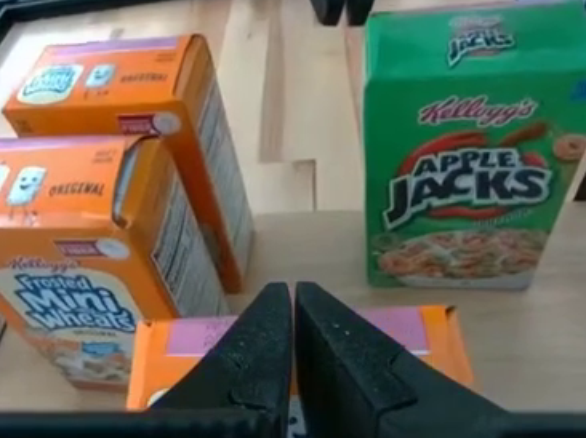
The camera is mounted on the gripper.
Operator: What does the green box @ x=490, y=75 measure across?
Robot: 7.1 centimetres
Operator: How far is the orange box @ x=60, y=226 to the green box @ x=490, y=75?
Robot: 13.5 centimetres
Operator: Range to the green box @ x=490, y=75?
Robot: 15.7 centimetres
